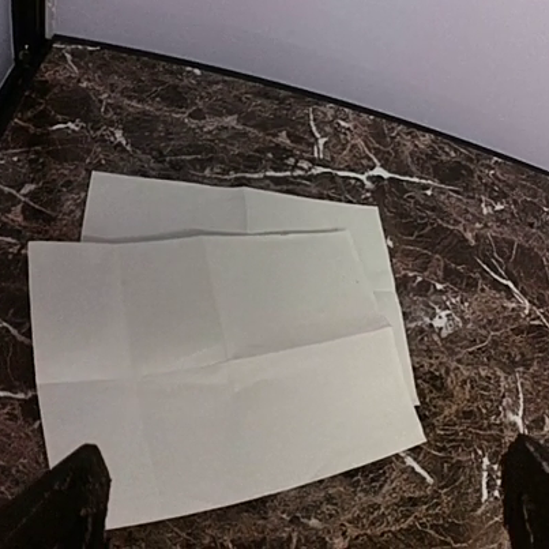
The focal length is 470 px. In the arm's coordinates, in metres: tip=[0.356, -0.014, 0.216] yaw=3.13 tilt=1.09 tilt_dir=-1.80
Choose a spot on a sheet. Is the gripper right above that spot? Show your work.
Sheet: at (228, 367)
Spot straight below the gripper: (182, 498)
Gap right in the image ~ 0.024 m
Gap up in the image ~ 0.092 m
Image right, in the arm's axes = (cos(yaw), sin(yaw)) = (cos(3.13), sin(3.13)) = (-1.000, 0.012)
Image up, in the arm's axes = (-sin(yaw), cos(yaw)) = (-0.012, -1.000)
Move = gap right * image right + gap up * image up = 0.024 * (-1.000, 0.012) + 0.092 * (-0.012, -1.000) = (-0.025, -0.092) m
New position = tip + move = (0.356, -0.014) + (-0.025, -0.092) = (0.331, -0.106) m
Length of the move = sqrt((-0.025)**2 + (-0.092)**2) = 0.095 m
Lined up (within 0.02 m)? 0.095 >= 0.02, so no
